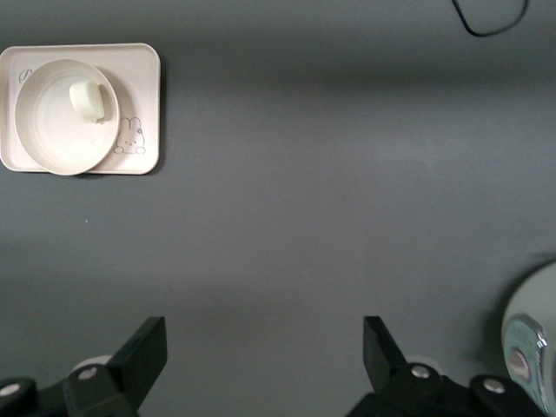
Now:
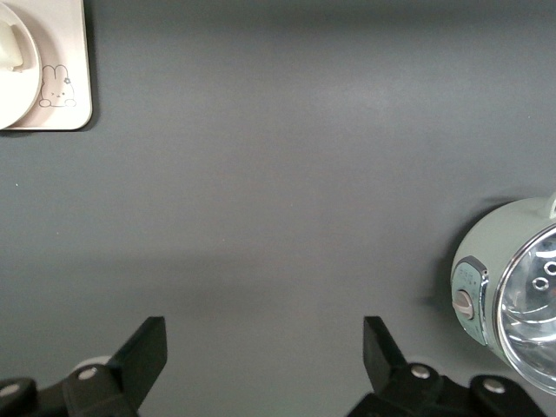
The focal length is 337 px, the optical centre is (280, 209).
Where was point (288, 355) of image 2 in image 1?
[330, 403]
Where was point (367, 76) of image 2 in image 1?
[416, 132]
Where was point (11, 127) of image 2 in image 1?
[89, 170]
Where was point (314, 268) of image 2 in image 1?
[359, 315]
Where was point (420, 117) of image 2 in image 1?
[467, 172]
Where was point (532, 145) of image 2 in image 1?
out of view
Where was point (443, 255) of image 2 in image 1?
[492, 310]
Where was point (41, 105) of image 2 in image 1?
[115, 152]
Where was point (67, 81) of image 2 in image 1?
[139, 131]
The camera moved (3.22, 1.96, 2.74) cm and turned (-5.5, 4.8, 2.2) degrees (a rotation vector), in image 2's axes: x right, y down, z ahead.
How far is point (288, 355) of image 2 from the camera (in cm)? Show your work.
Match in image 1: (330, 403)
Lens distortion: small
Corrected for the turn = (330, 403) rotated by (5.5, -4.8, -2.2) degrees = (306, 359)
Shift in x = 306 − 288 = 18 px
Pixels from centre = 306 − 280 = 26 px
Depth = (focal length × move right − pixels from centre × move ahead) / shift = (337 × 3.22 − 26 × 2.74) / 18 = (1085.14 − 71.24) / 18 = 1013.9 / 18 = 56.3 cm
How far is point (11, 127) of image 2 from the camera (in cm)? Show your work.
Match in image 1: (89, 170)
Lens distortion: small
Corrected for the turn = (89, 170) rotated by (5.5, -4.8, -2.2) degrees = (44, 142)
Shift in x = 44 − 11 = 33 px
Pixels from centre = 44 − 280 = -236 px
Depth = (focal length × move right − pixels from centre × move ahead) / shift = (337 × 3.22 − (-236) × 2.74) / 33 = (1085.14 − (-646.64)) / 33 = 1731.78 / 33 = 52.5 cm
